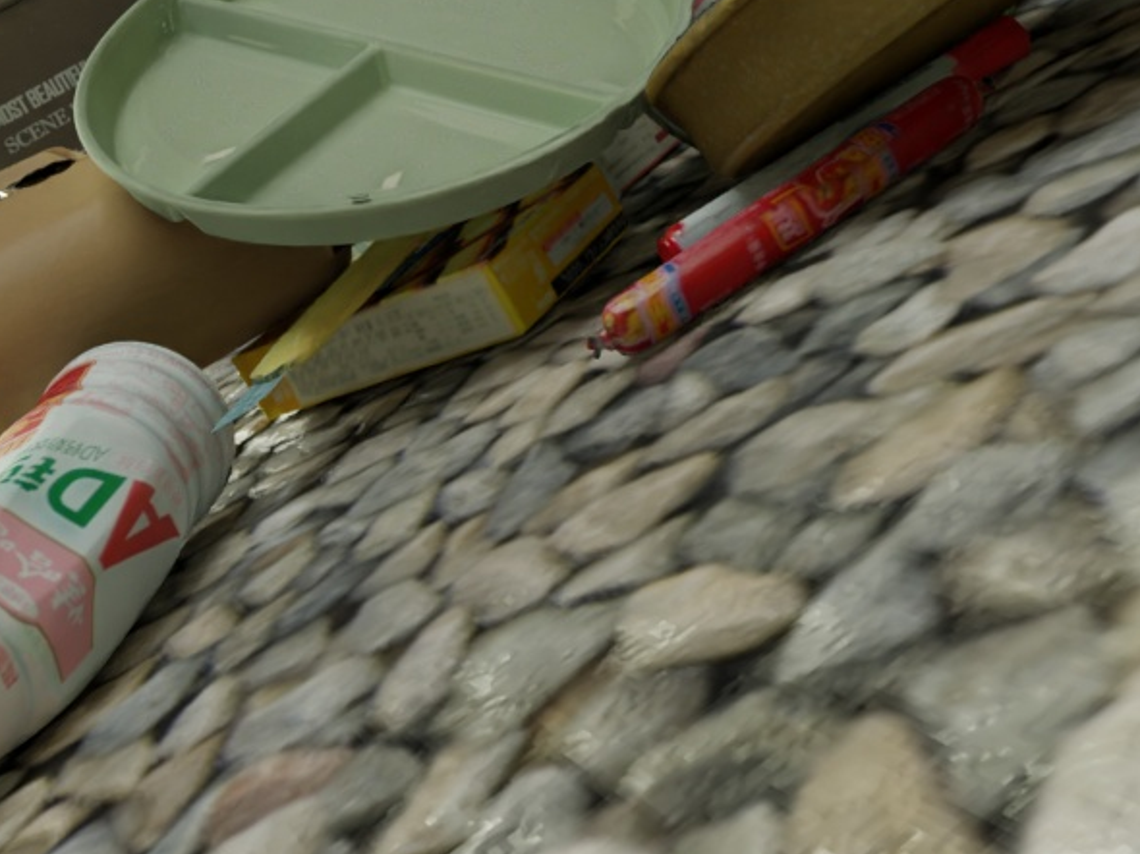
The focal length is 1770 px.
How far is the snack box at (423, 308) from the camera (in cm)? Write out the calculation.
Edges: (289, 374), (616, 233)
Physical size ≈ 13.5 cm
Apparent size = √((616 − 289)² + (374 − 233)²) = 356 px
Depth = focal length × physical size ÷ apparent size = 1770 × 13.5 ÷ 356 = 67.1 cm
